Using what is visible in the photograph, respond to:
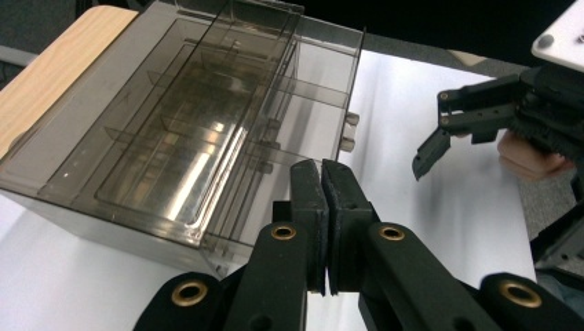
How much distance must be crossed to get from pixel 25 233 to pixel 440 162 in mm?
400

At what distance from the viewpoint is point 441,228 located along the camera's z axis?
0.945 ft

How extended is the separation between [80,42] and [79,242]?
0.960ft

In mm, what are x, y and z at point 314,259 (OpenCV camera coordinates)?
(6, 26, 81)

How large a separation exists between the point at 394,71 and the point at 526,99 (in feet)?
0.681

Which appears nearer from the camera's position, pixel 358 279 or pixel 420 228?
pixel 358 279

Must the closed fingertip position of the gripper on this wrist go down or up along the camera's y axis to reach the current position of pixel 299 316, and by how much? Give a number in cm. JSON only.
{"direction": "down", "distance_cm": 1.8}

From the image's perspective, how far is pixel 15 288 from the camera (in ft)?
0.759

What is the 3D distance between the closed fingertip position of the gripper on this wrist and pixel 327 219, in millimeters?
33

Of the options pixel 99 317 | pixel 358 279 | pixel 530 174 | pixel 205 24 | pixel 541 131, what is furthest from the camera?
pixel 205 24

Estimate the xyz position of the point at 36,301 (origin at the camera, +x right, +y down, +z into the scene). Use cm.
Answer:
(-19.7, 10.4, 22.8)

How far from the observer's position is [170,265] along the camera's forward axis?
0.803 ft

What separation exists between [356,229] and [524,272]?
287 millimetres

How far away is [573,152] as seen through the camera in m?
0.195

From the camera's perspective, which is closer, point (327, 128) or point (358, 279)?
point (358, 279)

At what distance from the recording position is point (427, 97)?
0.371 metres

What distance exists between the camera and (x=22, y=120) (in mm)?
332

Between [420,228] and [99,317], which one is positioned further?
[420,228]

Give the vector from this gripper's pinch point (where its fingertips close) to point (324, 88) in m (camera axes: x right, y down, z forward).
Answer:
(0.016, -0.069, 0.128)

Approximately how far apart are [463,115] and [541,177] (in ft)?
0.315

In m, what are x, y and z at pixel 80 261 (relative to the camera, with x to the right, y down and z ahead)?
(-0.175, 0.079, 0.245)

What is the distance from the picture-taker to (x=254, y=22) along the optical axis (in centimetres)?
27.3

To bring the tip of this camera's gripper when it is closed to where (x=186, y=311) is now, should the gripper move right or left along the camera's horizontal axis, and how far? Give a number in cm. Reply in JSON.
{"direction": "left", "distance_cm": 2.8}

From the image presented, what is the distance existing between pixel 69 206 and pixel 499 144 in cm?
31.1

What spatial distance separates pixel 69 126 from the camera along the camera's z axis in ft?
0.665

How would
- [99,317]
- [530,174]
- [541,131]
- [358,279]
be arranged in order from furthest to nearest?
1. [530,174]
2. [99,317]
3. [541,131]
4. [358,279]

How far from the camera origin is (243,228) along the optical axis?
27.1cm
